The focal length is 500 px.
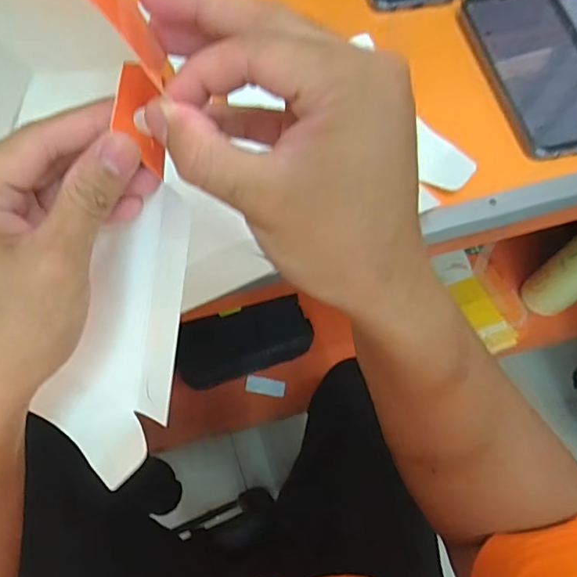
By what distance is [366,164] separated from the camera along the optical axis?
18.8cm

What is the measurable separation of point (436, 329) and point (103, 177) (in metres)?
0.151

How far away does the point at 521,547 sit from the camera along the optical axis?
29.2cm

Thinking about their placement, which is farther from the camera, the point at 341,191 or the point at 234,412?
the point at 234,412

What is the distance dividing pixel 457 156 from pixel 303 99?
27.3cm

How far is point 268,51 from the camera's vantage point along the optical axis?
18.6cm

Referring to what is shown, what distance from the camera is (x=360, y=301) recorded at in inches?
8.22

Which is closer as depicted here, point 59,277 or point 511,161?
point 59,277

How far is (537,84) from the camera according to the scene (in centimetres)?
49.8

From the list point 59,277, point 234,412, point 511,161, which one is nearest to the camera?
point 59,277

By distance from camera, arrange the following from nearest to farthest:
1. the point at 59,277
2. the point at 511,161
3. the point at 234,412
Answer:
the point at 59,277
the point at 511,161
the point at 234,412

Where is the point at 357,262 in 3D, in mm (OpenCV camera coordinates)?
(23, -7, 200)

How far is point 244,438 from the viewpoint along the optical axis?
3.710ft

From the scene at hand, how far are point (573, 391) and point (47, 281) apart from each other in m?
1.381

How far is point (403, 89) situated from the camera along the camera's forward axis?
190 mm

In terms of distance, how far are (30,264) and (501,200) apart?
367 mm

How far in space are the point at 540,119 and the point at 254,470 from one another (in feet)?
2.839

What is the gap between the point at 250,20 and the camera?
0.199 meters

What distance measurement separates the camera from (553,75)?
497mm

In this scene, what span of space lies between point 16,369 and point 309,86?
14.9 centimetres

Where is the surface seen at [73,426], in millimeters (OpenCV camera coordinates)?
(-117, 75, 246)

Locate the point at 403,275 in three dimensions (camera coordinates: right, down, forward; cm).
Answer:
(4.2, -0.2, 21.2)
